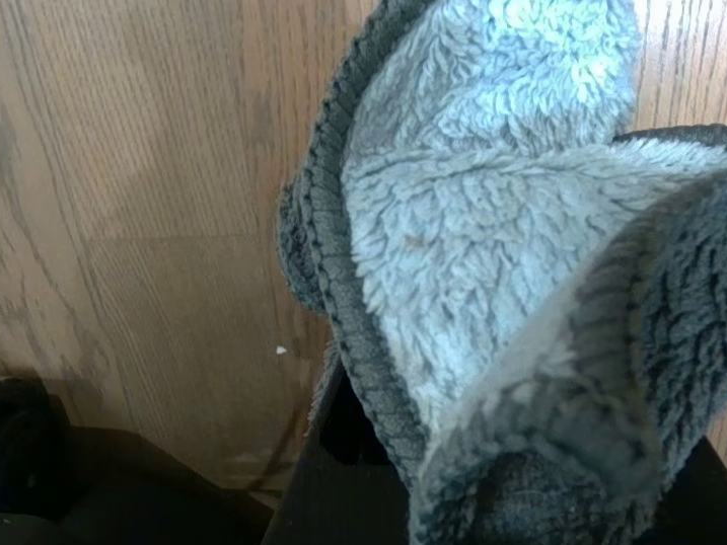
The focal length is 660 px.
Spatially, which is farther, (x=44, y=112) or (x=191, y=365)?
(x=191, y=365)

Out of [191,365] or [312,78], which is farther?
[191,365]

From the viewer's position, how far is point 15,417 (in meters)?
0.491

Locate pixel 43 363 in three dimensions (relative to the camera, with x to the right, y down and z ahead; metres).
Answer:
(-0.245, 0.070, 0.534)

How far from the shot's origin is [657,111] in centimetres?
41.3

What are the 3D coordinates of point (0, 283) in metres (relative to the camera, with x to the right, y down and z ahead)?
(-0.264, 0.008, 0.510)

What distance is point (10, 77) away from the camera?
451 millimetres

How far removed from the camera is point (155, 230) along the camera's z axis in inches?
18.97

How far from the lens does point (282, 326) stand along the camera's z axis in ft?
1.642

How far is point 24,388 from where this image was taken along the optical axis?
19.97 inches

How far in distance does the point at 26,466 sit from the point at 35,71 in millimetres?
276

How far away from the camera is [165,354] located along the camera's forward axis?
0.520 meters

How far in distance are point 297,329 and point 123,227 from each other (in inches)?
5.58

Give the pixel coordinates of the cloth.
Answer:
(511, 253)

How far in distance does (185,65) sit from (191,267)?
140 millimetres

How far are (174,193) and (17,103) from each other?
0.370 feet

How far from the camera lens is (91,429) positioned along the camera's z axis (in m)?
0.555
